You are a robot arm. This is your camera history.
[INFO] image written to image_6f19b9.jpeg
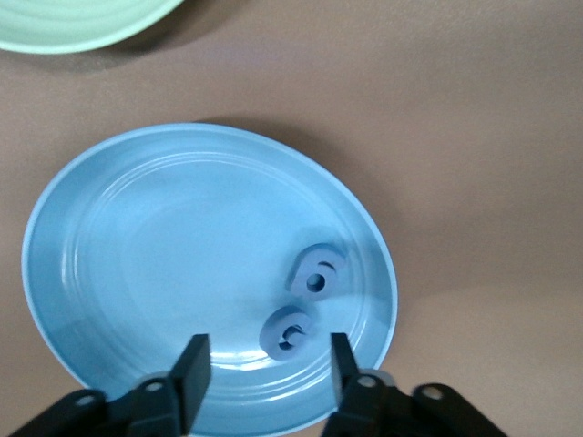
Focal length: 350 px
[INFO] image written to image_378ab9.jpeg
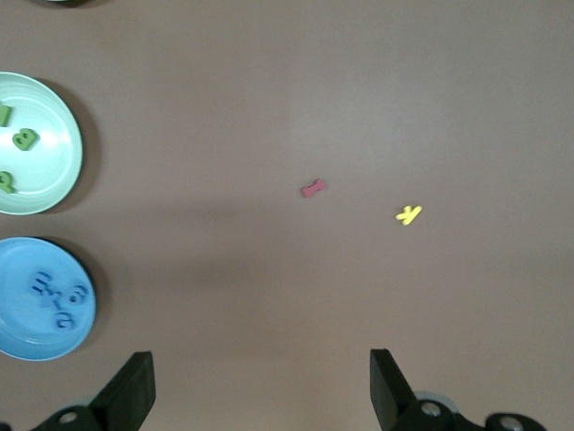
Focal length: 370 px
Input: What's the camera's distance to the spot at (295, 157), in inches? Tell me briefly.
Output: The camera is separated from the spot at (295, 157) by 21.3 inches.
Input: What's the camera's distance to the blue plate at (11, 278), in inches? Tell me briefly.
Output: From where the picture was taken, the blue plate at (11, 278) is about 22.3 inches away.
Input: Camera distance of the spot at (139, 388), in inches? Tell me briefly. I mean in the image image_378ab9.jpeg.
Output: Looking through the camera, the spot at (139, 388) is about 5.2 inches away.
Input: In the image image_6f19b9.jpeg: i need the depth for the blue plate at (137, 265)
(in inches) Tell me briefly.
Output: The blue plate at (137, 265) is at a depth of 8.0 inches.
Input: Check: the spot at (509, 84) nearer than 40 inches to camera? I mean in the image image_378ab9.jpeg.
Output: Yes
